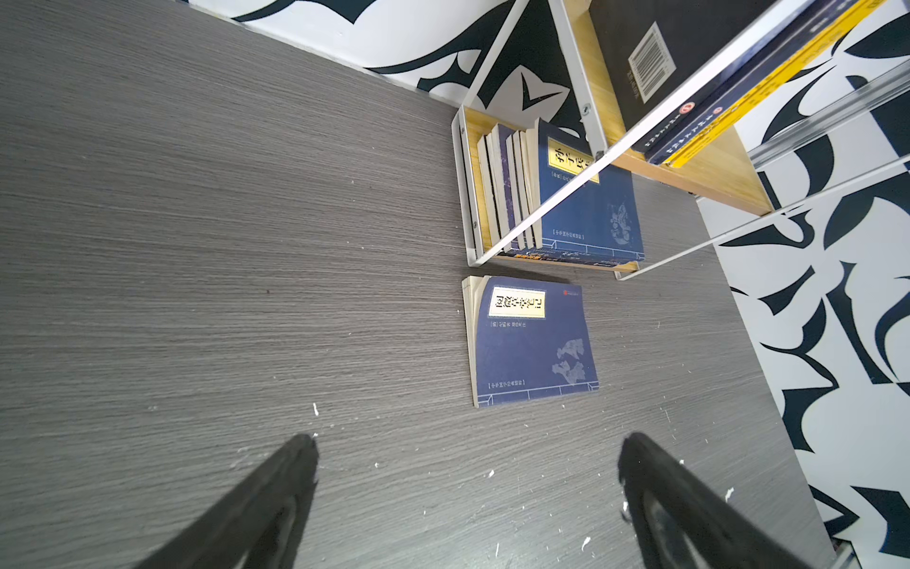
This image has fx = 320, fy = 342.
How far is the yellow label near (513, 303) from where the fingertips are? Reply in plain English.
About 28.1 cm straight-line.
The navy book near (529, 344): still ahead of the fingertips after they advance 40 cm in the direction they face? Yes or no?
no
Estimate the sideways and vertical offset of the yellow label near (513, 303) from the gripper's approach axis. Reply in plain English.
Shift 5.8 cm to the right and 10.8 cm down.
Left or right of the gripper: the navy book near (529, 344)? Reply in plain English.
The answer is right.
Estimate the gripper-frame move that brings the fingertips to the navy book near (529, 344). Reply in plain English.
In the end effector's own frame, reaching the navy book near (529, 344) takes a move of 7.7 cm to the right, 15.2 cm down and 23.7 cm forward.
